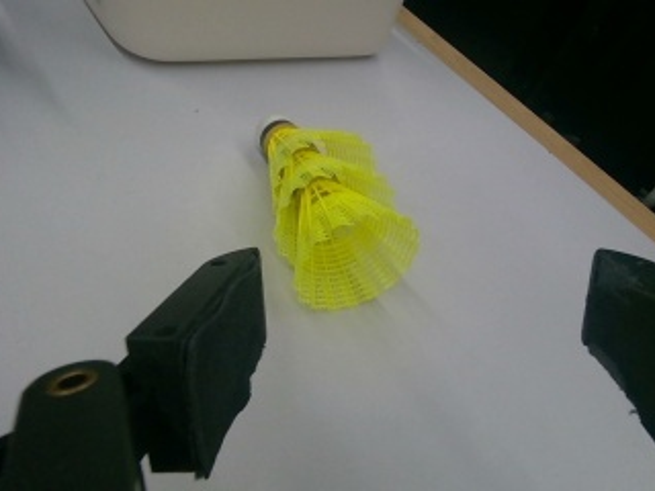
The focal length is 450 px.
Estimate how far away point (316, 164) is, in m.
0.221
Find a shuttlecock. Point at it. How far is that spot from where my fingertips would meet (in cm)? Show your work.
Where the fingertips would meet: at (421, 271), depth ~ 11.2 cm
Shuttlecock: at (332, 217), depth ~ 20.0 cm
Ahead = object depth - fingertip depth = 20.0 - 11.2 = 8.8 cm
Right of the fingertips ~ -3.3 cm
Down from the fingertips ~ -1.9 cm
Distance = sqrt(ahead**2 + right**2 + down**2) = sqrt(8.8**2 + (-3.3)**2 + (-1.9)**2) = 9.6 cm
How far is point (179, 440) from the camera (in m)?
0.065
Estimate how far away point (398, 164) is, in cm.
33.4
